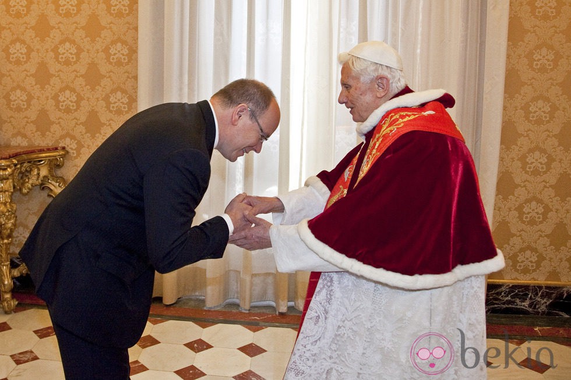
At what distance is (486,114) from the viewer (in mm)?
3711

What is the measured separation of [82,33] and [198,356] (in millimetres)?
2531

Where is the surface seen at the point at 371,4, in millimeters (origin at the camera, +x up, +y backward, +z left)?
(1286, -3752, -597)

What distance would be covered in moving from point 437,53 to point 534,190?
126 cm

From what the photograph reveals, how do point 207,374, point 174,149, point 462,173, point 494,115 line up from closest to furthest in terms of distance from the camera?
point 174,149 → point 462,173 → point 207,374 → point 494,115

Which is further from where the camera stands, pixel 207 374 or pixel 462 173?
pixel 207 374

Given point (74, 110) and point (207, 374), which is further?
point (74, 110)

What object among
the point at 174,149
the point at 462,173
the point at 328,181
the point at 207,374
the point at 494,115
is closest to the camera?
the point at 174,149

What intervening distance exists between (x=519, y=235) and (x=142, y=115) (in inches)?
125

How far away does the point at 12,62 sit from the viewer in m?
4.11

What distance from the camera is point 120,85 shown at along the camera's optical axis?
4.07 m

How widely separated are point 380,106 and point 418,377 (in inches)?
40.0

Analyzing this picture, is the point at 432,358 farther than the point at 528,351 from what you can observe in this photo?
No

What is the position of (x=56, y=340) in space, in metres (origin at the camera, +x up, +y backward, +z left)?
(-0.92, -3.30, 1.40)

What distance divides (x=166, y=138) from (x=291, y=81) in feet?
7.77

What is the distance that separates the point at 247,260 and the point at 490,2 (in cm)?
244

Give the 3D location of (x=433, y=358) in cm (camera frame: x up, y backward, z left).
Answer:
(-58, -188, -51)

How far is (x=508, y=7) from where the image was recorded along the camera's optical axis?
360cm

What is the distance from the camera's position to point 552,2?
12.4 feet

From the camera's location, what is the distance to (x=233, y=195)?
3990mm

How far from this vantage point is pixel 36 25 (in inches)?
160

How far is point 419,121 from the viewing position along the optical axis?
1.91 m

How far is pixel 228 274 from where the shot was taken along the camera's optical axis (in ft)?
13.5
